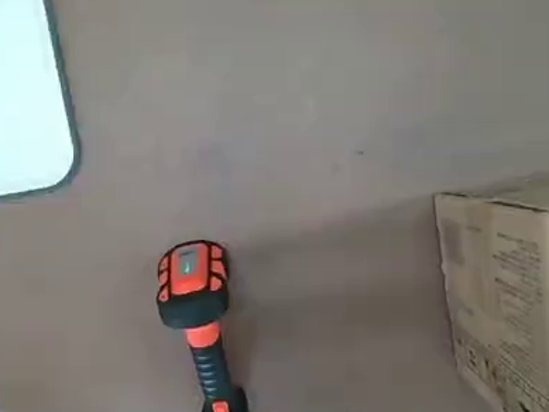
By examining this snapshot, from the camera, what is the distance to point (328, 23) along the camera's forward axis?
0.568 m

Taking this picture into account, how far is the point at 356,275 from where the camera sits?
1.936 ft

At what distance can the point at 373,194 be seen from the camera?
0.584m

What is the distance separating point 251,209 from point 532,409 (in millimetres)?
315

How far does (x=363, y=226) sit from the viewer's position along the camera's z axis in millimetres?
586

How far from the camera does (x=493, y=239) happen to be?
0.441 metres

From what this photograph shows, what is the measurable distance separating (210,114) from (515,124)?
12.26 inches

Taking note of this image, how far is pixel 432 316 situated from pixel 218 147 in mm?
294

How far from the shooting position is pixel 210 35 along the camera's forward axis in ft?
1.856

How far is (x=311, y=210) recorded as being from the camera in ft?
1.912

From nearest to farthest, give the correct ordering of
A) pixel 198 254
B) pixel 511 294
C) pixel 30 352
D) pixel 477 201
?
1. pixel 511 294
2. pixel 477 201
3. pixel 198 254
4. pixel 30 352

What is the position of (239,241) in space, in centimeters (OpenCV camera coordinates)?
(-3.8, 3.9, 58.3)

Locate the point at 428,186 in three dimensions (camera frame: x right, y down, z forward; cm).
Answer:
(15.9, -1.9, 58.5)

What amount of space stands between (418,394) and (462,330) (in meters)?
0.101

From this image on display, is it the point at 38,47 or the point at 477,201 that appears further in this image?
the point at 38,47

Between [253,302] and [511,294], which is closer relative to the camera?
[511,294]

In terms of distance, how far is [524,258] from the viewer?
0.392 metres

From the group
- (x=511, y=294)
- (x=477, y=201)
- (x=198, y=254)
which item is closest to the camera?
(x=511, y=294)

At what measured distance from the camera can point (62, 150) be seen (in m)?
0.566

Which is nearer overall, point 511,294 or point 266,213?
point 511,294

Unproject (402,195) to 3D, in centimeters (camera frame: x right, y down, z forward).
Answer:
(13.3, -1.0, 58.5)

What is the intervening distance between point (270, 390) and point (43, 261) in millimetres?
289

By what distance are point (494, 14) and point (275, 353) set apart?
0.412 meters
